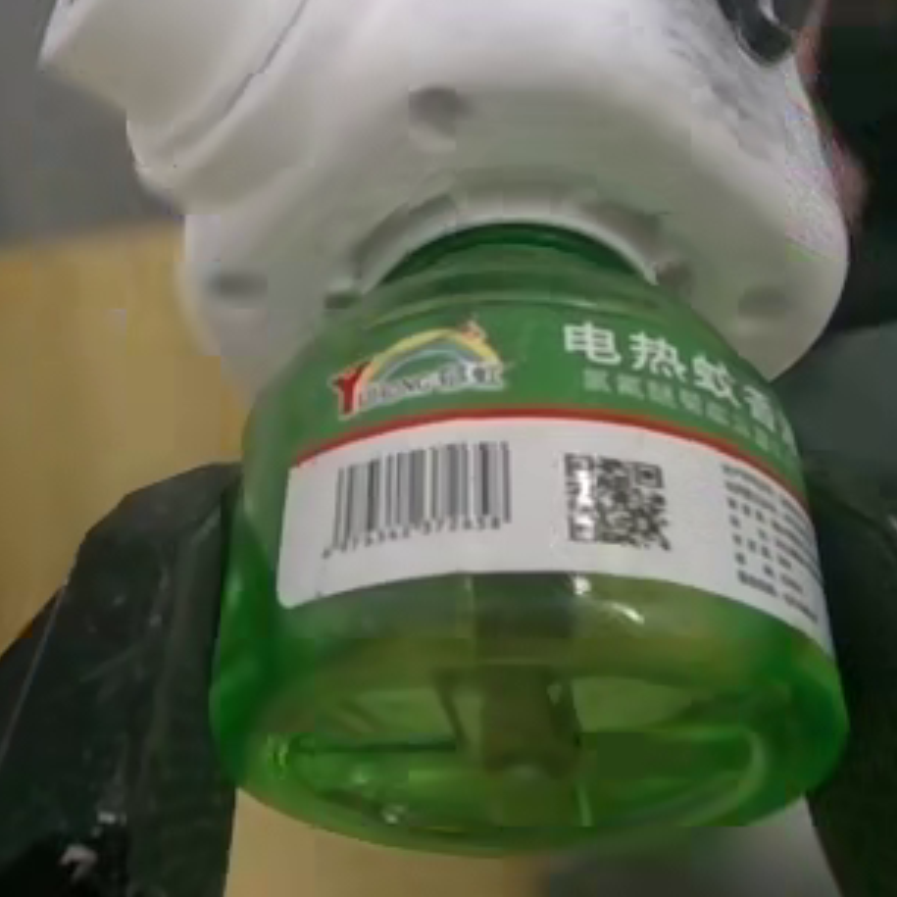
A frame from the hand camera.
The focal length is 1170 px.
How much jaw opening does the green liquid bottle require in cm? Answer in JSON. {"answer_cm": 3.7}
